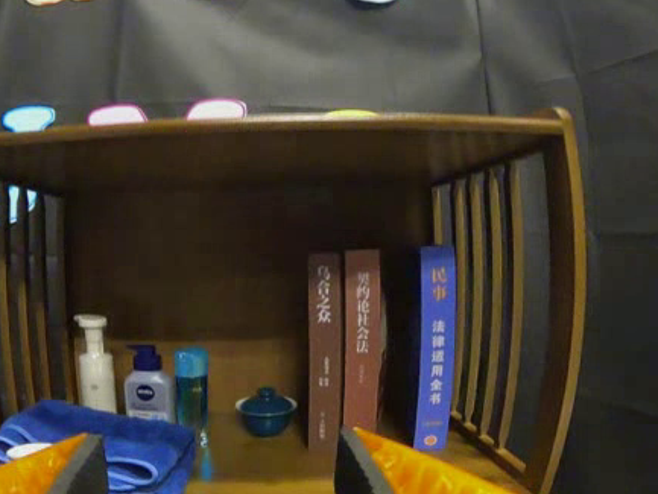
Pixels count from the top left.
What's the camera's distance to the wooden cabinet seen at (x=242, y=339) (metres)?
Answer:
The depth is 0.669m.
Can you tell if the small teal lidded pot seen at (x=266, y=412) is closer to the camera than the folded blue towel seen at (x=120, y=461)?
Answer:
No.
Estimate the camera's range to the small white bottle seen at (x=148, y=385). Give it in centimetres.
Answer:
55.2cm.
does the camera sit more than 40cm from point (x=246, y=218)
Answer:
Yes.
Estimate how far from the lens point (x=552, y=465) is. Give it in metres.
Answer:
0.361m from the camera.
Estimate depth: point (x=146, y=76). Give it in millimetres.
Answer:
The depth is 1010mm.
